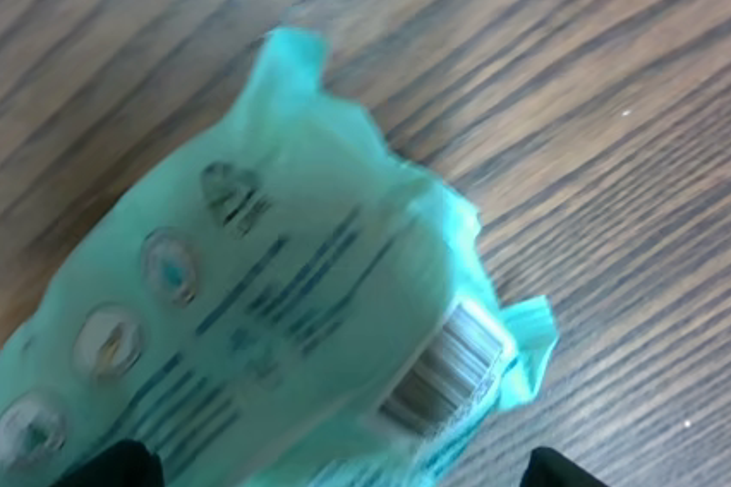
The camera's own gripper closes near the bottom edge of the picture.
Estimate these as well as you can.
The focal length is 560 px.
From the tips of the fingers, how far is it to the pale green packet? No need to be exact. Answer in a sentence. Answer: The distance from the fingertips to the pale green packet is 26 mm.
